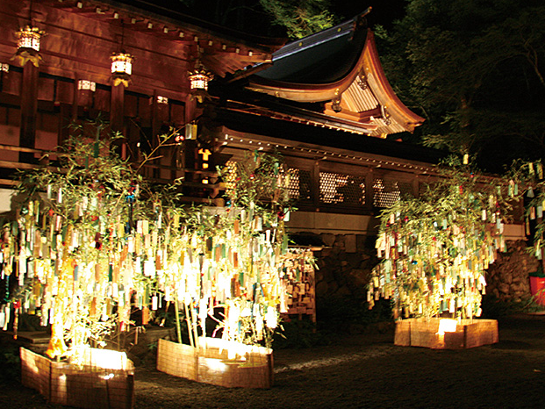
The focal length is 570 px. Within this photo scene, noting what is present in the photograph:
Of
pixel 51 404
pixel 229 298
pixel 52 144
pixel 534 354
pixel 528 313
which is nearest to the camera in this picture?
pixel 51 404

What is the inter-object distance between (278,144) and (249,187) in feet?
8.37

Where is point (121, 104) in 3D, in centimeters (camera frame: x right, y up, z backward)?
(-275, 184, -1070)

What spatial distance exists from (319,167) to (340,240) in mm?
1975

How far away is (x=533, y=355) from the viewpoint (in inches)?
406

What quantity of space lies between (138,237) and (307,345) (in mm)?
5535

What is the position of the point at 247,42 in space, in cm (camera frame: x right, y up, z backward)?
(-50, 319, -1133)

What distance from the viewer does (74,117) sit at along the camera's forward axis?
992 centimetres

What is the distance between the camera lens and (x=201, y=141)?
1160cm

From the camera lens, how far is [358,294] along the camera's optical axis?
47.9ft

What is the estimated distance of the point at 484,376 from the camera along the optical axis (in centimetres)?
841

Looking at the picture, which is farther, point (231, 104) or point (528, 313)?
point (528, 313)

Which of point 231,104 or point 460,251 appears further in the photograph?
point 231,104

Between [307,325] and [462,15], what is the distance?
1379cm

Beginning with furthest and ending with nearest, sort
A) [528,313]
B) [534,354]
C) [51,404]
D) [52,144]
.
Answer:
[528,313]
[52,144]
[534,354]
[51,404]

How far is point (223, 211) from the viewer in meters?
10.3

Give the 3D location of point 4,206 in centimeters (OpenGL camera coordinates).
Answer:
(-400, -3, -895)

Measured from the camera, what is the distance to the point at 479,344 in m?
11.4

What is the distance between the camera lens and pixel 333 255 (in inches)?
562

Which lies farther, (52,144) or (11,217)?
(52,144)

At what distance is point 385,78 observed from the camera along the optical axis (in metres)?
19.6

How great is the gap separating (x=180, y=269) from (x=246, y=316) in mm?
1211

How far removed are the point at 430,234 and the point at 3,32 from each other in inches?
330
